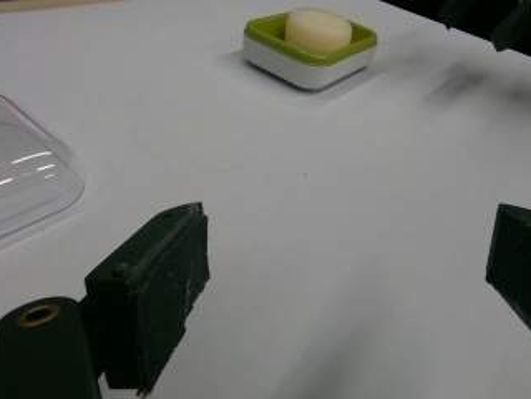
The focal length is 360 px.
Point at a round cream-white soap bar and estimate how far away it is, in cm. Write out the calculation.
Position in the image: (317, 30)
Endpoints: (288, 25), (351, 37)
Size in pixels = √((351 − 288)² + (37 − 25)²) = 64 px
True size ≈ 6.2 cm
Distance from the camera = focal length × true size / size in pixels = 360 × 6.2 / 64 = 34.9 cm
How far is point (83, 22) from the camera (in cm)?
34.1
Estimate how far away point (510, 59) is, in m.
0.529
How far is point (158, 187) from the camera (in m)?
0.209
